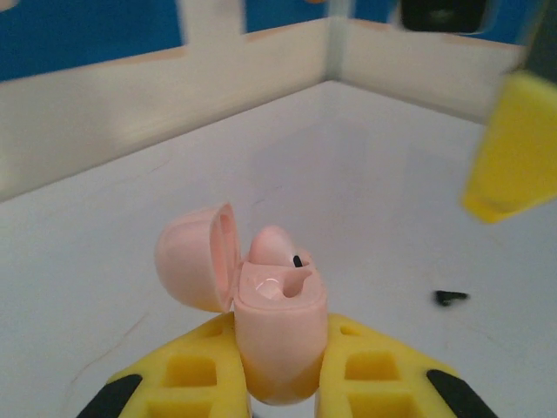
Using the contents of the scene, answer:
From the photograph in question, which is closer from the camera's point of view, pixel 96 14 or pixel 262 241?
pixel 262 241

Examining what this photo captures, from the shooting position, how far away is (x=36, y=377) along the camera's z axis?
25.8 cm

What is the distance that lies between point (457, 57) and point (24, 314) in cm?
77.5

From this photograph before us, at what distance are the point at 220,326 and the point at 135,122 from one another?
1.764ft

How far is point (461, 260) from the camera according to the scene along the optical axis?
35.6 cm

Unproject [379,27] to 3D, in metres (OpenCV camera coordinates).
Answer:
(0.217, -0.392, 0.736)

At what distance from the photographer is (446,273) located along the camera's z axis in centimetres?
34.2

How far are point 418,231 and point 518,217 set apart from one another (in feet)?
0.443

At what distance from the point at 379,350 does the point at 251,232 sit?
322 millimetres

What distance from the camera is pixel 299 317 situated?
0.065 m

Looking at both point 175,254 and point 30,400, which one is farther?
point 30,400

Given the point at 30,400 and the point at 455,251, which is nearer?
the point at 30,400

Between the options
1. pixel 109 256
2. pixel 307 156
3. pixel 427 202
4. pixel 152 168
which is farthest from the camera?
pixel 307 156

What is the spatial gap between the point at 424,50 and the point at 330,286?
0.593 metres

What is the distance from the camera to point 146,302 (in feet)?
1.025

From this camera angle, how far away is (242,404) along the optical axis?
0.183 feet

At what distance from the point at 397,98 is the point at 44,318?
0.752 m

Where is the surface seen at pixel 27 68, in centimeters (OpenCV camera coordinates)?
(-30.9, -17.2, 41.6)

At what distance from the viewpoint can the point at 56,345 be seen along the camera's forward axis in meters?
0.278

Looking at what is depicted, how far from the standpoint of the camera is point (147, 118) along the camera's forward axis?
557 millimetres

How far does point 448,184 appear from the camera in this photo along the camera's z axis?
470 millimetres

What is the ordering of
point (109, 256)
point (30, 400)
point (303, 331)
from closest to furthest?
point (303, 331) < point (30, 400) < point (109, 256)

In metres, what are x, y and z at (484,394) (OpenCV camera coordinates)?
(0.151, 0.137, 0.250)
